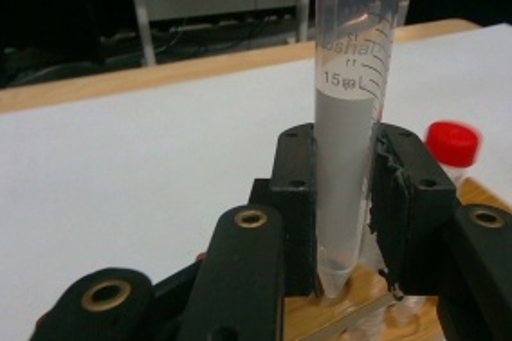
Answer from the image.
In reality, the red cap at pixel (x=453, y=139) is 1.9 cm wide.
